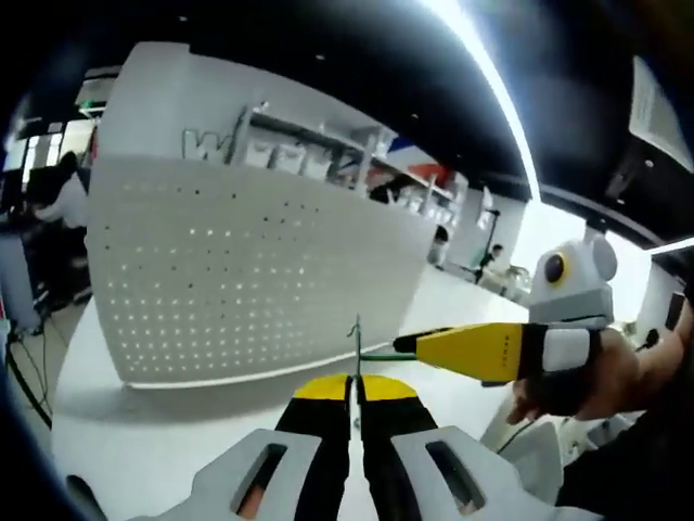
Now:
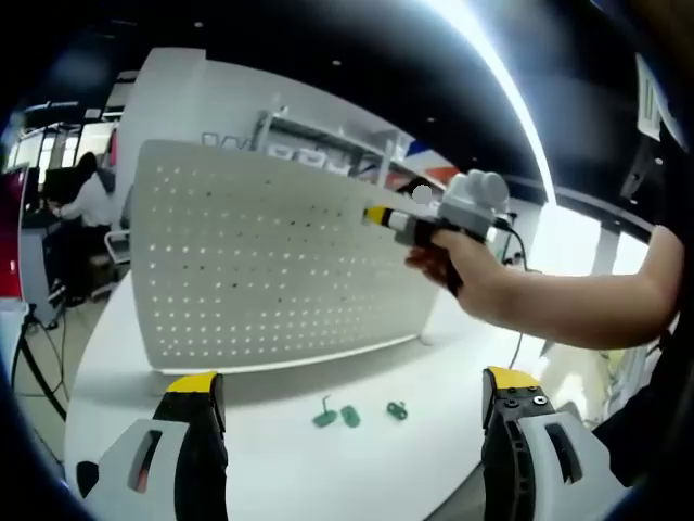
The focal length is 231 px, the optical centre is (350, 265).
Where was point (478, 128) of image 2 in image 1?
[463, 125]
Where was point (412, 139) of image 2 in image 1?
[395, 135]
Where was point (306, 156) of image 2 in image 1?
[285, 153]
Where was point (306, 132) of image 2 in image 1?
[286, 128]
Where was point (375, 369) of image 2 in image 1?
hidden
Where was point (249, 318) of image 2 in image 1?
[210, 333]
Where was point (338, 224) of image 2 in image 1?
[298, 233]
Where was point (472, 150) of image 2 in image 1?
[456, 147]
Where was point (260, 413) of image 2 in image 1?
[226, 428]
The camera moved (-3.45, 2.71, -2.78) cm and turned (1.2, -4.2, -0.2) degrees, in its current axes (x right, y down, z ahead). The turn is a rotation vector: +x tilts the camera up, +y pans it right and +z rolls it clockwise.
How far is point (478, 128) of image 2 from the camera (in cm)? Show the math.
Same point in image 1: (463, 125)
Lens distortion: too large to triangulate
Depth by eye ≈ 265.8 cm
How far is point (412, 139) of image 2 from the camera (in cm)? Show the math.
Same point in image 1: (395, 135)
Lens distortion: too large to triangulate
Depth by eye ≈ 356.9 cm
